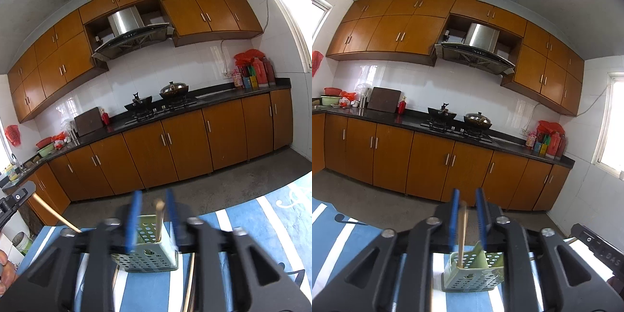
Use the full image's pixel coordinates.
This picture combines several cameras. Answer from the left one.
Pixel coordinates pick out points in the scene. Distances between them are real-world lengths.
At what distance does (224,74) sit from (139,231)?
77.08 inches

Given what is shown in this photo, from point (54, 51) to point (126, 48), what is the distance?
94.5 centimetres

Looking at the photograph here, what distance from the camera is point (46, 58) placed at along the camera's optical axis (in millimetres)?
1178

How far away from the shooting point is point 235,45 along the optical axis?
1338 mm

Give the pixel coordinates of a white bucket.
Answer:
(21,241)

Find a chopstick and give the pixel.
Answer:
[57, 213]

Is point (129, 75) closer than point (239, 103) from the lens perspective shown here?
No

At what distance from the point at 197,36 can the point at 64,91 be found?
5.796 feet

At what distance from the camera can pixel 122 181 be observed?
5.176 ft

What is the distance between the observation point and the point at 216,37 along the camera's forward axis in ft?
4.011

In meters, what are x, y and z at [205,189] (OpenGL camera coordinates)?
(0.480, -0.323, -1.364)

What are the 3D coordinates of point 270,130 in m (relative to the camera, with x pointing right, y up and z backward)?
(1.227, 0.272, -1.220)

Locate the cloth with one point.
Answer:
(274, 228)

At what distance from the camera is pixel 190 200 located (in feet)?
4.267

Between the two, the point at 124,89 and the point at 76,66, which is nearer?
the point at 76,66

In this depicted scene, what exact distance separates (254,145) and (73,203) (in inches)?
95.81

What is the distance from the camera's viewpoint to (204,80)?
159.8 centimetres

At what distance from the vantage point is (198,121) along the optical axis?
126.6cm

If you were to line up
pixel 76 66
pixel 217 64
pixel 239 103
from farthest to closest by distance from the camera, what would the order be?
pixel 217 64, pixel 76 66, pixel 239 103

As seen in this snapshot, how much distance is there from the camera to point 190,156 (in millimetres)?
1418
